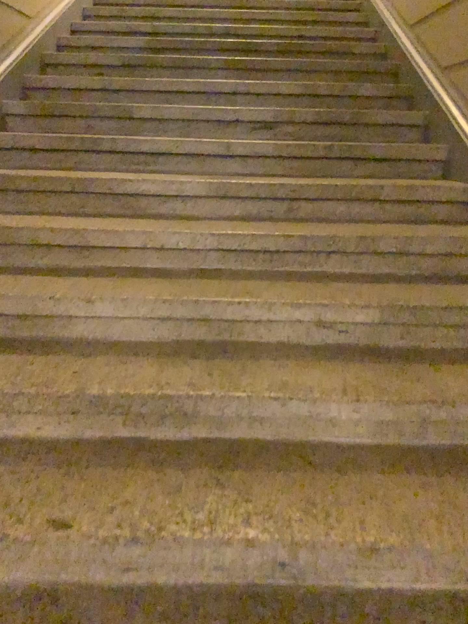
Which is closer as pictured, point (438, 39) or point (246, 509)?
point (246, 509)

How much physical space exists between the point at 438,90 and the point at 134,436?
2.14 meters

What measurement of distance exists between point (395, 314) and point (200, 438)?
73 centimetres

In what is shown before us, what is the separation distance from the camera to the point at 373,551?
1066 mm

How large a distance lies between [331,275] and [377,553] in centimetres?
100

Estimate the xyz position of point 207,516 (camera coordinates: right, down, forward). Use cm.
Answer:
(-6, 46, 111)

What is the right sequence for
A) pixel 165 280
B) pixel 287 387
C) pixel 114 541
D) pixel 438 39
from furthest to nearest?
1. pixel 438 39
2. pixel 165 280
3. pixel 287 387
4. pixel 114 541

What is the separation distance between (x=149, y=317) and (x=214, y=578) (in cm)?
78

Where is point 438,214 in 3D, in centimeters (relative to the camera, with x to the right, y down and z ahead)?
(81, -36, 202)

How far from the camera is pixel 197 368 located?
4.87 ft

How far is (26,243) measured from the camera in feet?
6.21

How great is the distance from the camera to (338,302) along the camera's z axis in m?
1.62

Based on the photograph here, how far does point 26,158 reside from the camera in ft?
7.59

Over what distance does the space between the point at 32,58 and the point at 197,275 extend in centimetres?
220

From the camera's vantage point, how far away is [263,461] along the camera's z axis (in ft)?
4.30

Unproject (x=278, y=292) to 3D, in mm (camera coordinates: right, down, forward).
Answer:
(143, -40, 1642)

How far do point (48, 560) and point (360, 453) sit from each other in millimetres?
784

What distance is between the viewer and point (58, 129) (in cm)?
251

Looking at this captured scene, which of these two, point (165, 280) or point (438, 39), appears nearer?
point (165, 280)

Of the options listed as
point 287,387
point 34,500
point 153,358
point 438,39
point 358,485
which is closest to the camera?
point 34,500

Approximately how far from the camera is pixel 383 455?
4.42 ft

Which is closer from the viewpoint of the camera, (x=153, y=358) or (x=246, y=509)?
(x=246, y=509)

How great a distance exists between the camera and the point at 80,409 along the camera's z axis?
1373 mm
